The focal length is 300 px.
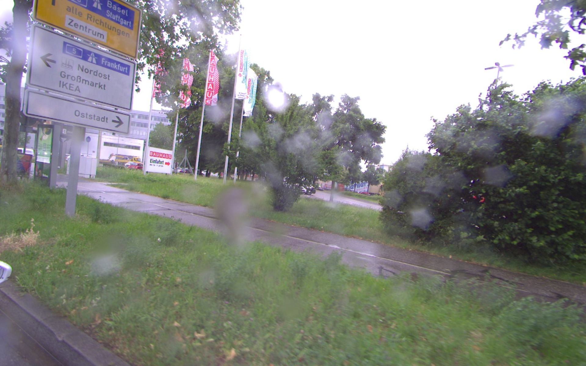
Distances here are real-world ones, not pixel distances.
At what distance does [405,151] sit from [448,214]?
251 centimetres

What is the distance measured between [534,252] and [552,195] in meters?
1.94

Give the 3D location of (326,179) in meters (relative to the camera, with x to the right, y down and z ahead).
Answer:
(1.33, -0.48, 12.54)

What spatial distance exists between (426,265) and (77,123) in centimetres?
824

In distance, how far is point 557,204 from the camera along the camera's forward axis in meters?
8.19

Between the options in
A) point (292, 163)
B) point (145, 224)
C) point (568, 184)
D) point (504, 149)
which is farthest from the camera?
point (292, 163)

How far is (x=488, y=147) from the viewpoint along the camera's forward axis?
7745mm

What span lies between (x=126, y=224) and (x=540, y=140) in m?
10.0

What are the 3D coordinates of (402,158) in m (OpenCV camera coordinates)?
(3.74, -1.10, 10.39)

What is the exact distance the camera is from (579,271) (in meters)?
7.37

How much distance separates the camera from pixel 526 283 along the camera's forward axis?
20.5ft

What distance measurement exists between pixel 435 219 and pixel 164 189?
1368 centimetres

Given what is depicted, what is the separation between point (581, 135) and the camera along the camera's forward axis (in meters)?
6.96

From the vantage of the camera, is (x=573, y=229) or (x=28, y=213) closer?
(x=28, y=213)

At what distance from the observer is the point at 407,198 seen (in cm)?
964

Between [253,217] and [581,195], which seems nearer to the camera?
[581,195]

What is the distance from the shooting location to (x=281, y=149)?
40.3 ft

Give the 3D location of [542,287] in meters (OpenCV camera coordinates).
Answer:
(5.02, 1.87, 6.09)

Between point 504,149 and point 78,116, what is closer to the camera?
point 78,116

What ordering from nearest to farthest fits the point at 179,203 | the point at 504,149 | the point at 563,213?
the point at 563,213
the point at 504,149
the point at 179,203

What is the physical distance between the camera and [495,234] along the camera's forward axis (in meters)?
8.64

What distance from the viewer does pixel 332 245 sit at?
7990mm

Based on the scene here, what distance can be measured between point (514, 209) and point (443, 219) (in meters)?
1.84
